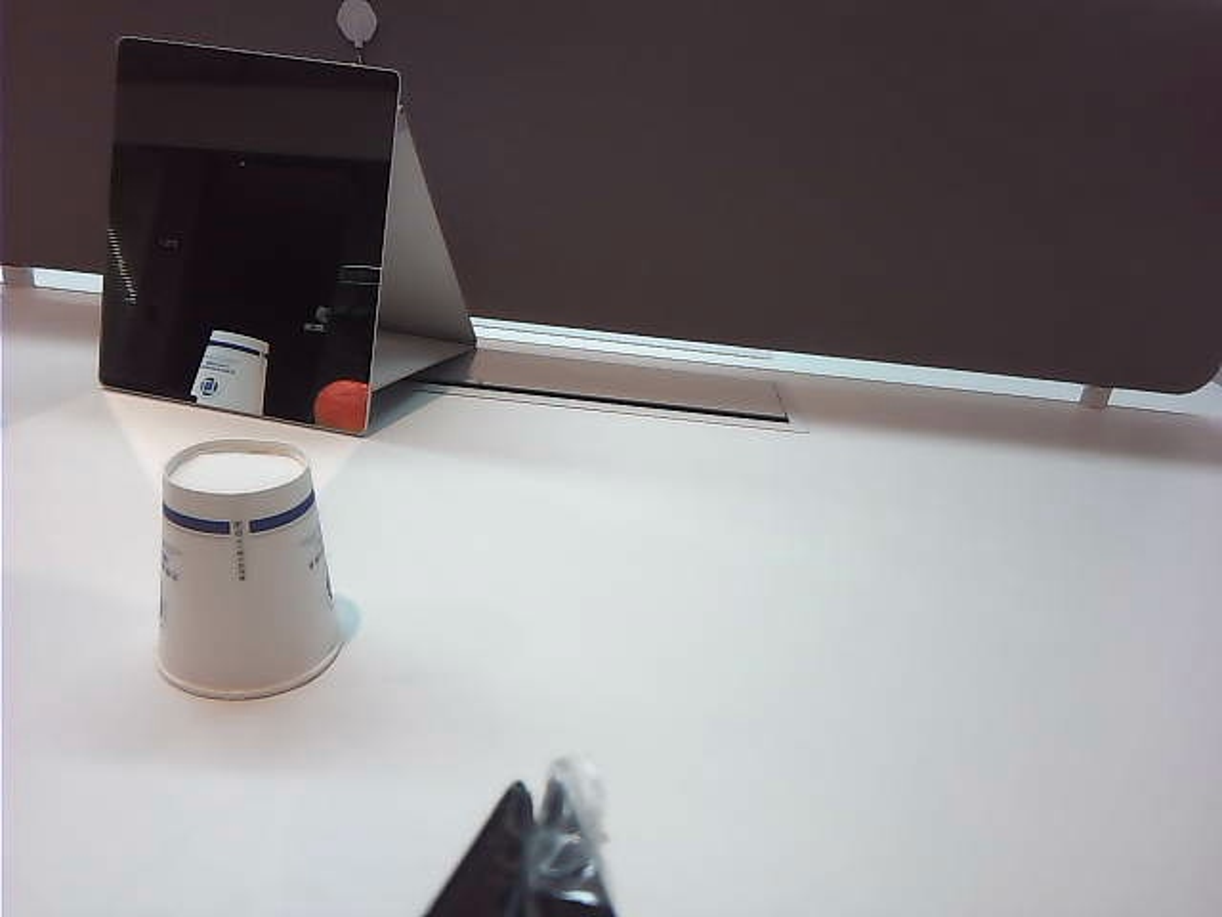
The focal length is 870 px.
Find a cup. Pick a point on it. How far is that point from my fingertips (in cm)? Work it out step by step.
Where the fingertips would meet: at (540, 794), depth ~ 9.6 cm
Cup: at (249, 606), depth ~ 33.7 cm
Forward = object depth - fingertip depth = 33.7 - 9.6 = 24.1 cm
Right of the fingertips ~ -13.5 cm
Down from the fingertips ~ 2.1 cm
Distance = sqrt(forward**2 + right**2 + down**2) = sqrt(24.1**2 + (-13.5)**2 + 2.1**2) = 27.7 cm
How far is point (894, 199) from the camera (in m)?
0.743
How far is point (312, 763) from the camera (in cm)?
32.0
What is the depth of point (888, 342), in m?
0.803
